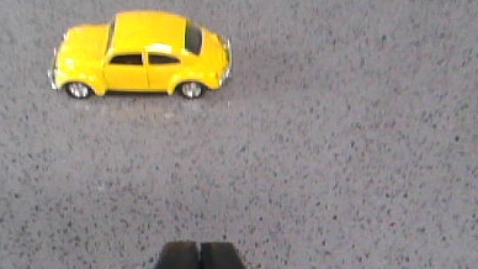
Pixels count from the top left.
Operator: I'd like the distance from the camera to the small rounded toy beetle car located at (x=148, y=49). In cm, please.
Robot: 35.0 cm.
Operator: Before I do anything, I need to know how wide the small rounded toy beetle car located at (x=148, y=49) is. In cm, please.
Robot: 4.7 cm.
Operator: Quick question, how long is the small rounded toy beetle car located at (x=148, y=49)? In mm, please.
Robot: 106 mm.
